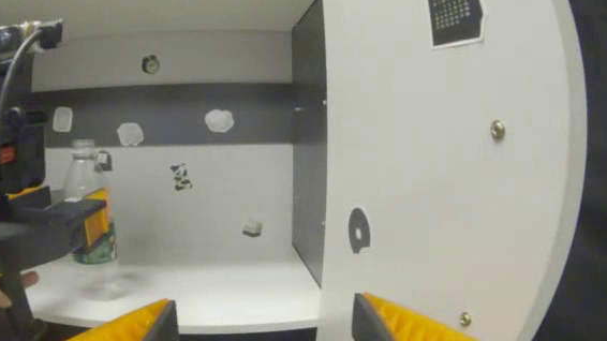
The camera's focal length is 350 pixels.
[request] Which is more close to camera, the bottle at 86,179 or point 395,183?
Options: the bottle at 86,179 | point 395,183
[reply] point 395,183
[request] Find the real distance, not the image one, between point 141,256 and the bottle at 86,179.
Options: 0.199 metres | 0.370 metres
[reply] 0.199 metres
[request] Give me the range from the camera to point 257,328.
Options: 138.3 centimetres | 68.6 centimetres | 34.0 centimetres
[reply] 34.0 centimetres
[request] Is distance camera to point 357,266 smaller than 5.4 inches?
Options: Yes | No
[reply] No
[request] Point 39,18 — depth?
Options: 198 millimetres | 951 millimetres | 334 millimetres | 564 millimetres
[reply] 334 millimetres
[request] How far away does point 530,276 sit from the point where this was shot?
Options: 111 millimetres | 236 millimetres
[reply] 111 millimetres
